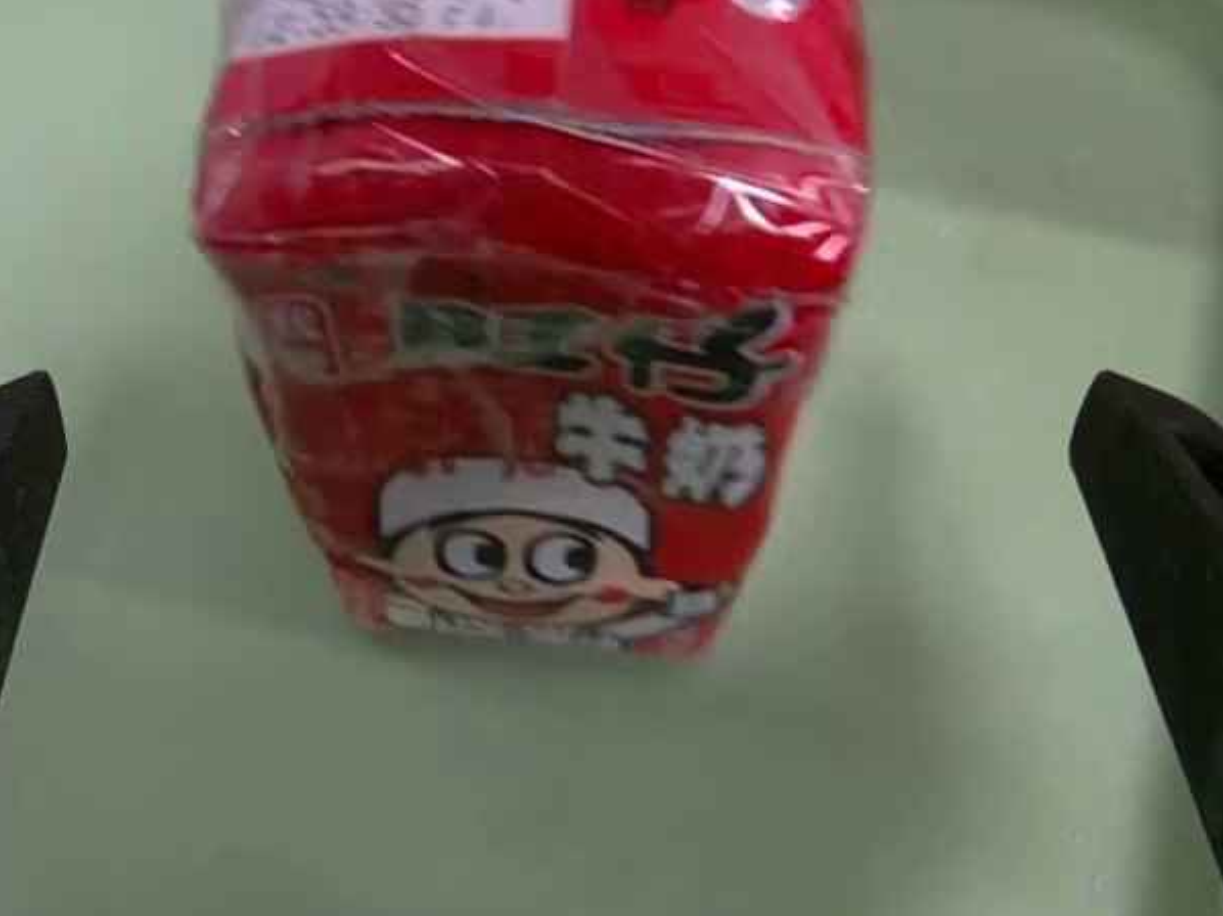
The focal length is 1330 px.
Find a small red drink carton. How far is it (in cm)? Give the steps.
Location: (540, 285)
Endpoints: (223, 277), (838, 305)
Apparent size = √((838 - 223)² + (305 - 277)²) = 616 px
Actual size ≈ 4.4 cm
Depth = focal length · actual size / apparent size = 1330 · 4.4 / 616 = 9.5 cm
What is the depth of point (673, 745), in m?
0.17
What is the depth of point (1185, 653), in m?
0.10
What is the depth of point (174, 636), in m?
0.18
